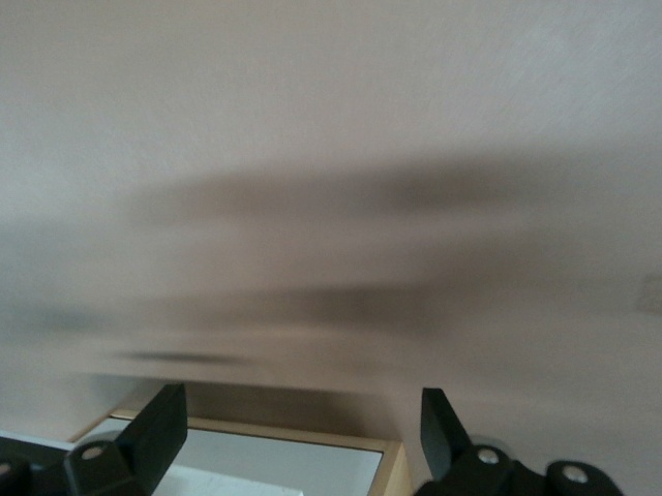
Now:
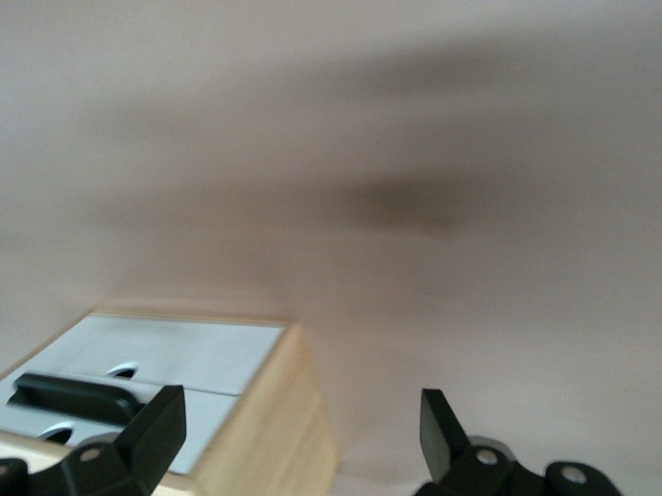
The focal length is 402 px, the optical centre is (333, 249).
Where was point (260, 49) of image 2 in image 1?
[401, 23]
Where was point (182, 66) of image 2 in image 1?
[279, 63]
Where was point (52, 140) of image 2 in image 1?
[96, 179]
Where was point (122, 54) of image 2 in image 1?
[199, 56]
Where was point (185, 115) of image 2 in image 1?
[275, 132]
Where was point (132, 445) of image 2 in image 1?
on the gripper
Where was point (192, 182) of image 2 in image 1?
[274, 229]
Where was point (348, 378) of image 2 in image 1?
out of view
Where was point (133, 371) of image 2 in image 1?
out of view
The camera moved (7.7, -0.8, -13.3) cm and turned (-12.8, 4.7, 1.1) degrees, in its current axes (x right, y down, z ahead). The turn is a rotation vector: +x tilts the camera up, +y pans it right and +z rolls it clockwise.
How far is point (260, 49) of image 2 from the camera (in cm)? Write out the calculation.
In image 1: (401, 23)
Lens distortion: small
With the camera's turn undone = (401, 23) rotated by (12.8, -4.7, -1.1) degrees = (370, -112)
Disparity in y = -112 - 49 = -161 px
Pixels from centre = -112 - 249 = -361 px
Depth = (focal length × move down - pixels from centre × move ahead) / disparity = (402 × (-0.8) - (-361) × (-13.3)) / (-161) = (-321.6 - 4801.3) / (-161) = -5122.9 / (-161) = 31.8 cm
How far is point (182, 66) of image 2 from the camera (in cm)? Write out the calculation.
In image 1: (279, 63)
Lens distortion: small
With the camera's turn undone = (279, 63) rotated by (12.8, -4.7, -1.1) degrees = (229, -64)
Disparity in y = -64 - 66 = -130 px
Pixels from centre = -64 - 249 = -313 px
Depth = (focal length × move down - pixels from centre × move ahead) / disparity = (402 × (-0.8) - (-313) × (-13.3)) / (-130) = (-321.6 - 4162.9) / (-130) = -4484.5 / (-130) = 34.5 cm
